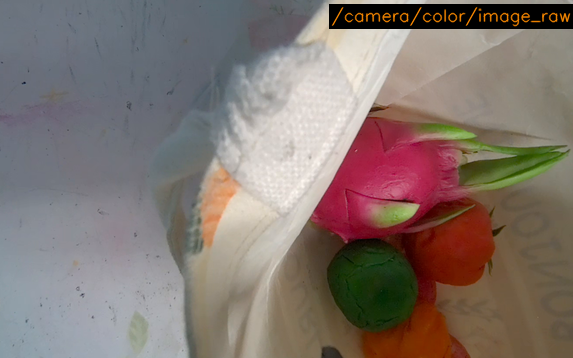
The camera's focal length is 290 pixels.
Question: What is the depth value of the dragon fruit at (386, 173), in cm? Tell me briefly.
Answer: Maybe 18.5 centimeters.

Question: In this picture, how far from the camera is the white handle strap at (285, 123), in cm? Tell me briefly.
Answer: 6.8 centimeters or so.

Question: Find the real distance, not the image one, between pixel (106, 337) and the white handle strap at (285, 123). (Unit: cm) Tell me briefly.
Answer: 27.2 centimeters or so.

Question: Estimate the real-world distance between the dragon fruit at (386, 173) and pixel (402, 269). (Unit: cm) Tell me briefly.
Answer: Close to 6.8 centimeters.

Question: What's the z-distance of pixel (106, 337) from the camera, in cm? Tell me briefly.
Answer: 24.3 centimeters or so.

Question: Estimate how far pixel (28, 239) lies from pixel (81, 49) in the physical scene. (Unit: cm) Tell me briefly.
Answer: About 17.6 centimeters, straight-line.

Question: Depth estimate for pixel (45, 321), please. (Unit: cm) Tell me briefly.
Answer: Roughly 23.2 centimeters.

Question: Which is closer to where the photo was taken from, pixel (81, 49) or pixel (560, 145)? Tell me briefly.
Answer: Should be pixel (560, 145).

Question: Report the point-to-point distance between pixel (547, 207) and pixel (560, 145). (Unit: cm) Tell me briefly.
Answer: Somewhere around 4.7 centimeters.

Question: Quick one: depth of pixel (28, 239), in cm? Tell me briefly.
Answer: Pixel (28, 239) sits about 24.1 centimeters away.

